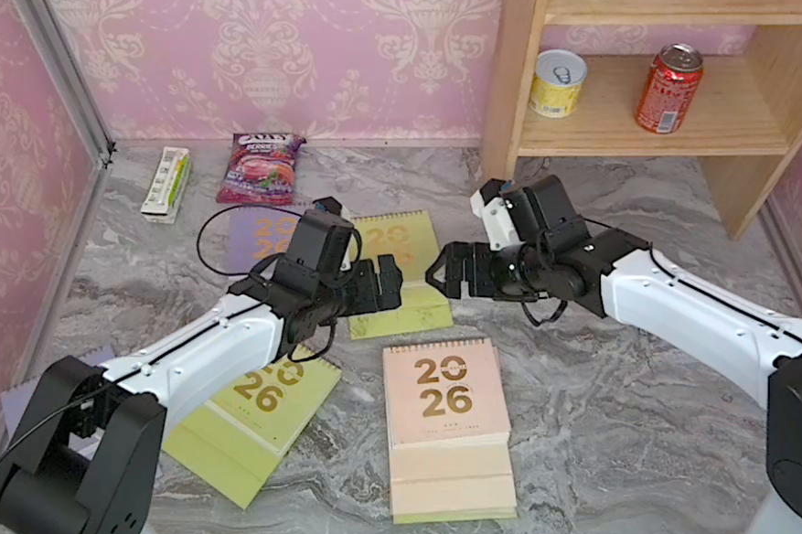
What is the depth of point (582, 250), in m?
0.666
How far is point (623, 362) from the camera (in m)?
0.963
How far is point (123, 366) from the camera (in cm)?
50.3
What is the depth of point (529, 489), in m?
0.851
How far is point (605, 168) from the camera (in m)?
1.197
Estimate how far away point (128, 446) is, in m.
0.449
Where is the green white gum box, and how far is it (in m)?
(164, 196), 1.095 m
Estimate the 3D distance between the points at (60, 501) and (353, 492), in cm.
46.1
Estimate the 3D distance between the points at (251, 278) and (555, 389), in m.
0.481
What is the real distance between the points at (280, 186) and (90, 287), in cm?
33.0
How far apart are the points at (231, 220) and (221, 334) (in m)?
0.557
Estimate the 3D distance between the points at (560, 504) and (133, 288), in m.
0.681
